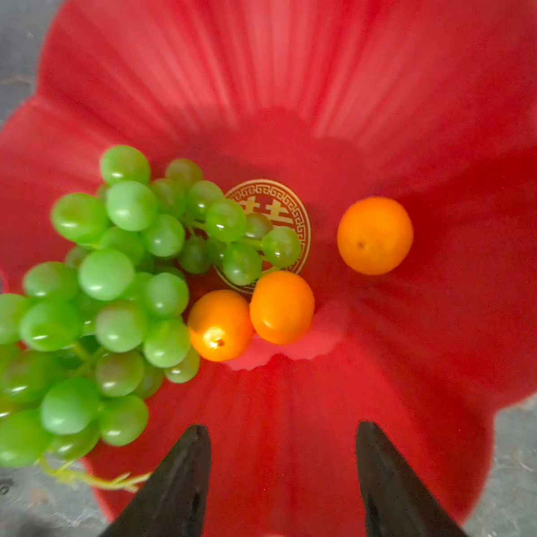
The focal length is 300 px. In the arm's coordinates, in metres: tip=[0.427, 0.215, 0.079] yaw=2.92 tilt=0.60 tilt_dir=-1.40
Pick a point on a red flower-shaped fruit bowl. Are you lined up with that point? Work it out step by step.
Red flower-shaped fruit bowl: pixel (465, 279)
Where the gripper would land if lowered straight down: (304, 388)
Error right in the image: about 0.065 m
Error up in the image: about 0.047 m
Image right, in the arm's axes = (cos(yaw), sin(yaw)) = (cos(2.92), sin(2.92)) = (-0.976, 0.220)
Image up, in the arm's axes = (-sin(yaw), cos(yaw)) = (-0.220, -0.976)
Move = error right * image right + error up * image up = 0.065 * (-0.976, 0.220) + 0.047 * (-0.220, -0.976) = (-0.074, -0.032) m
New position = tip + move = (0.427, 0.215) + (-0.074, -0.032) = (0.353, 0.183) m
Length of the move = sqrt((-0.074)^2 + (-0.032)^2) = 0.081 m
Lined up (within 0.02 m)? 0.081 >= 0.02, so no
